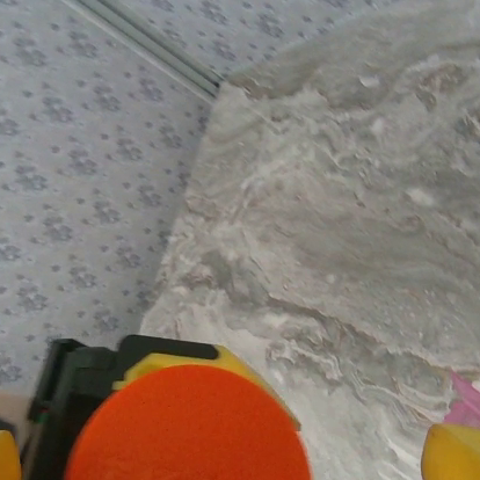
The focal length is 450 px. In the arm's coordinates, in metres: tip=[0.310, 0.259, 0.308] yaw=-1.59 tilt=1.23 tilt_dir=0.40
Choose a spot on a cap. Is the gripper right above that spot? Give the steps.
Cap: at (186, 464)
Spot straight below the gripper: (221, 450)
Error right in the image ≈ -0.004 m
Error up in the image ≈ -0.003 m
Image right, in the arm's axes = (cos(yaw), sin(yaw)) = (cos(-1.59), sin(-1.59)) = (-0.019, -1.000)
Image up, in the arm's axes = (-sin(yaw), cos(yaw)) = (1.000, -0.019)
Move = error right × image right + error up × image up = -0.004 × (-0.019, -1.000) + (-0.003) × (1.000, -0.019) = (-0.003, 0.004) m
Target = tip + move = (0.310, 0.259) + (-0.003, 0.004) = (0.307, 0.263) m
Length of the move = √((-0.003)² + 0.004²) = 0.005 m
Lined up (within 0.02 m)? 0.005 < 0.02, so yes
